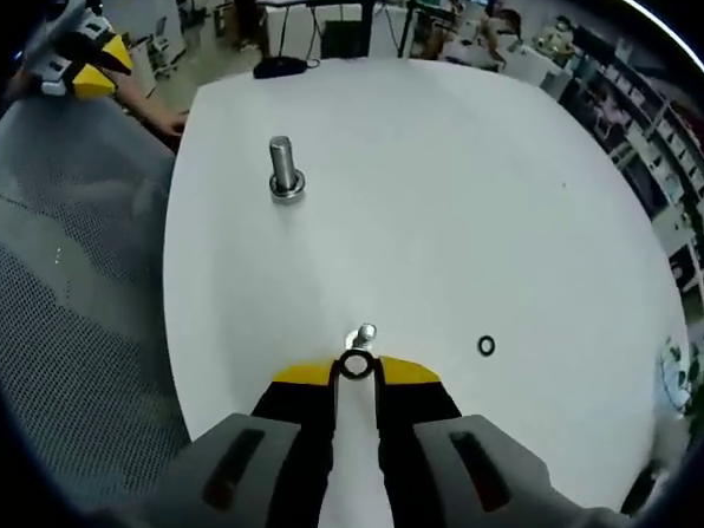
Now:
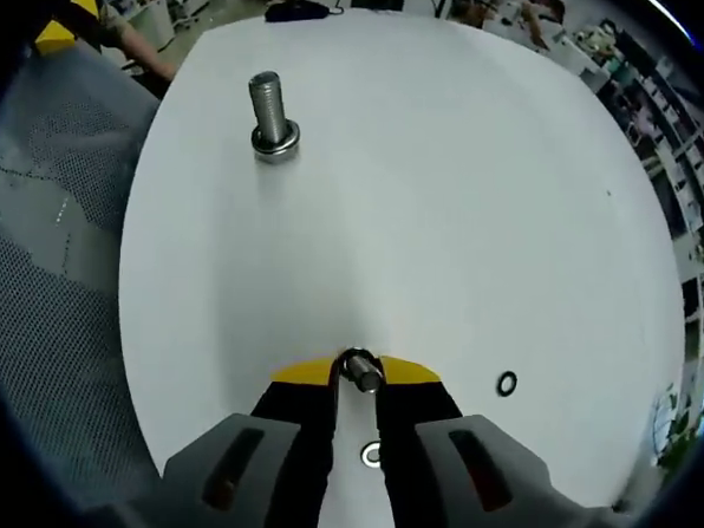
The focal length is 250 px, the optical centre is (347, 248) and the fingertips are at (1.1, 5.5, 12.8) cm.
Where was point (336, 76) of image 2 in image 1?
[323, 129]
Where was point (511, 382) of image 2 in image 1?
[490, 344]
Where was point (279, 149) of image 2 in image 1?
[291, 193]
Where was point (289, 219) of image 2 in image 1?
[305, 243]
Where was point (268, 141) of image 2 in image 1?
[282, 186]
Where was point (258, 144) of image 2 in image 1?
[275, 189]
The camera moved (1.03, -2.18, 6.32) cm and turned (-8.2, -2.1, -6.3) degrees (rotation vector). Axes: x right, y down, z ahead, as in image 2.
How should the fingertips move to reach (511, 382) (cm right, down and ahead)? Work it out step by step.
Same point in image 1: (490, 344)
Lens distortion: too large to triangulate
Depth ≈ 13.4 cm
Right of the camera ≈ 12.0 cm
Down from the camera ≈ 9.8 cm
Offset = (right, down, depth) - fingertips = (12.0, 9.8, 13.4) - (1.1, 5.5, 12.8) = (10.9, 4.3, 0.6) cm
Would the fingertips close on that exact spot? no
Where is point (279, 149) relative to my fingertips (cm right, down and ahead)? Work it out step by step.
Same point in image 1: (291, 193)
Lens distortion: too large to triangulate
Depth ≈ 16.3 cm
Right of the camera ≈ -4.9 cm
Down from the camera ≈ -7.0 cm
Offset = (right, down, depth) - fingertips = (-4.9, -7.0, 16.3) - (1.1, 5.5, 12.8) = (-6.0, -12.5, 3.5) cm
Would the fingertips close on that exact spot? no
